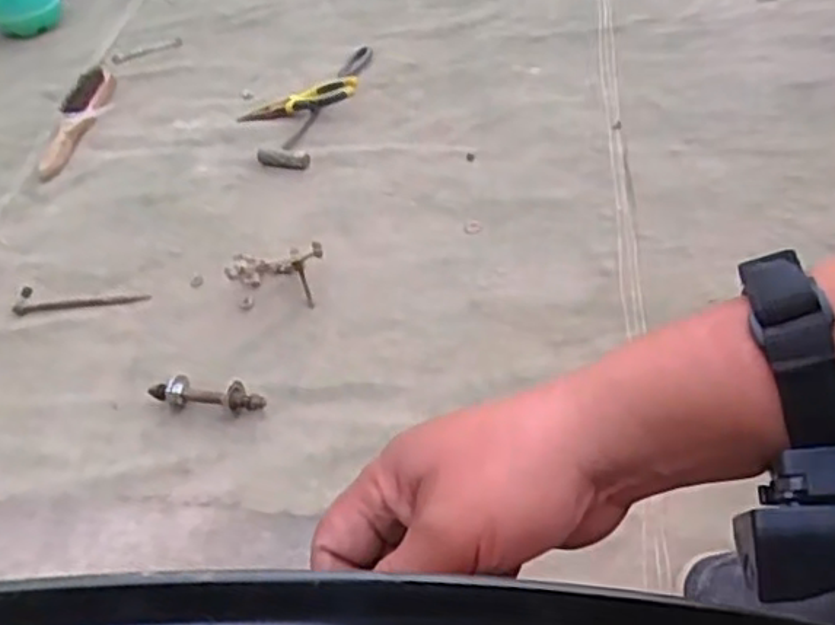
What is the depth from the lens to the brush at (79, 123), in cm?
133.1
